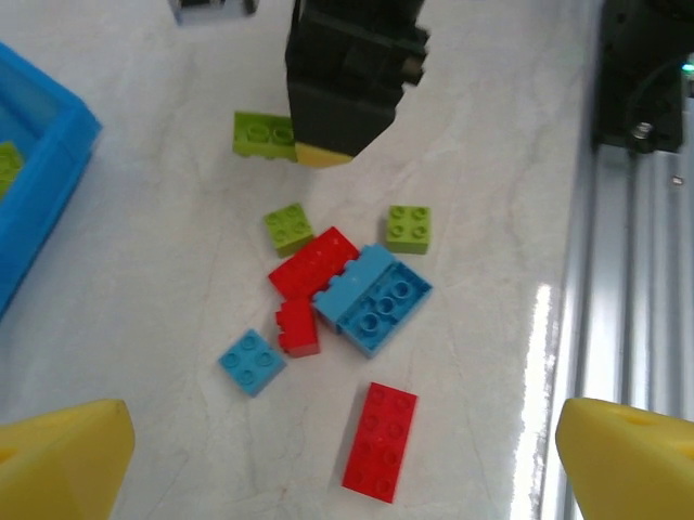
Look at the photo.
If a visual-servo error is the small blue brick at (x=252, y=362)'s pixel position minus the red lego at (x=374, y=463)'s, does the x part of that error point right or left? Left.
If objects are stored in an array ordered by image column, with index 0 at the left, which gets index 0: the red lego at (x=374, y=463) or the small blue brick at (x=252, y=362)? The small blue brick.
